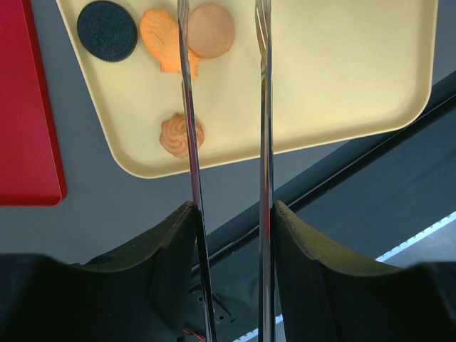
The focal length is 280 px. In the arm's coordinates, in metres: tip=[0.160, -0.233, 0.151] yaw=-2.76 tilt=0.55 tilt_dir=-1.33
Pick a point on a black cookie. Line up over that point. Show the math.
Black cookie: at (107, 28)
Spot straight below the gripper: (223, 146)
Offset right in the picture ≈ -0.093 m
Offset up in the picture ≈ 0.106 m
Picture right, in the arm's axes = (cos(yaw), sin(yaw)) = (cos(-2.76), sin(-2.76)) = (-0.928, -0.372)
Picture up, in the arm's axes = (-sin(yaw), cos(yaw)) = (0.372, -0.928)
Move = offset right · picture right + offset up · picture up = -0.093 · (-0.928, -0.372) + 0.106 · (0.372, -0.928) = (0.126, -0.064) m
Target = tip + move = (0.160, -0.233) + (0.126, -0.064) = (0.286, -0.297) m
Length of the move = √(0.126² + (-0.064)²) = 0.141 m
Lined up already (within 0.02 m)? 0.141 ≥ 0.02, so no
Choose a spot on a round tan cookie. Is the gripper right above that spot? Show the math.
Round tan cookie: at (211, 24)
Spot straight below the gripper: (223, 146)
Offset right in the picture ≈ -0.008 m
Offset up in the picture ≈ 0.108 m
Picture right, in the arm's axes = (cos(yaw), sin(yaw)) = (cos(-2.76), sin(-2.76)) = (-0.928, -0.372)
Picture up, in the arm's axes = (-sin(yaw), cos(yaw)) = (0.372, -0.928)
Move = offset right · picture right + offset up · picture up = -0.008 · (-0.928, -0.372) + 0.108 · (0.372, -0.928) = (0.048, -0.097) m
Target = tip + move = (0.160, -0.233) + (0.048, -0.097) = (0.208, -0.330) m
Length of the move = √(0.048² + (-0.097)²) = 0.108 m
Lined up (within 0.02 m)? 0.108 ≥ 0.02, so no
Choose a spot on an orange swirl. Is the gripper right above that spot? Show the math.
Orange swirl: at (173, 137)
Spot straight below the gripper: (223, 146)
Offset right in the picture ≈ -0.047 m
Offset up in the picture ≈ 0.015 m
Picture right, in the arm's axes = (cos(yaw), sin(yaw)) = (cos(-2.76), sin(-2.76)) = (-0.928, -0.372)
Picture up, in the arm's axes = (-sin(yaw), cos(yaw)) = (0.372, -0.928)
Move = offset right · picture right + offset up · picture up = -0.047 · (-0.928, -0.372) + 0.015 · (0.372, -0.928) = (0.049, 0.004) m
Target = tip + move = (0.160, -0.233) + (0.049, 0.004) = (0.209, -0.229) m
Length of the move = √(0.049² + 0.004²) = 0.049 m
Lined up (within 0.02 m)? 0.049 ≥ 0.02, so no
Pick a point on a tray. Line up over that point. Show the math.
Tray: at (32, 178)
Spot straight below the gripper: (223, 146)
Offset right in the picture ≈ -0.194 m
Offset up in the picture ≈ -0.026 m
Picture right, in the arm's axes = (cos(yaw), sin(yaw)) = (cos(-2.76), sin(-2.76)) = (-0.928, -0.372)
Picture up, in the arm's axes = (-sin(yaw), cos(yaw)) = (0.372, -0.928)
Move = offset right · picture right + offset up · picture up = -0.194 · (-0.928, -0.372) + (-0.026) · (0.372, -0.928) = (0.170, 0.096) m
Target = tip + move = (0.160, -0.233) + (0.170, 0.096) = (0.330, -0.137) m
Length of the move = √(0.170² + 0.096²) = 0.195 m
Lined up already (within 0.02 m)? 0.195 ≥ 0.02, so no
